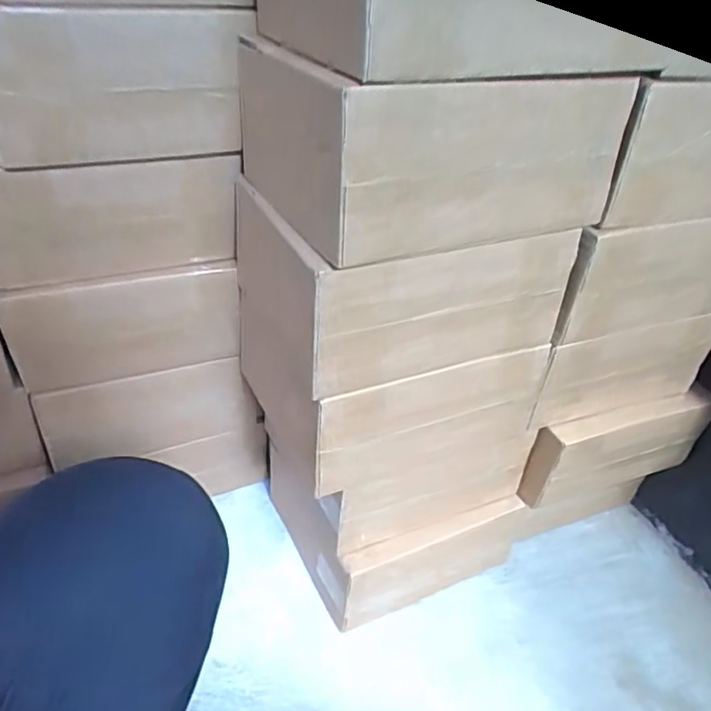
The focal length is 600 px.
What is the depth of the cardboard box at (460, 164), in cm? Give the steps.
Opposite edges: (242, 146), (610, 187)
Actual span ≈ 31.6 cm
Span in the image = √((610 - 242)² + (187 - 146)²) = 370 px
Distance = focal length · actual span / span in the image = 600 · 31.6 / 370 = 51.2 cm
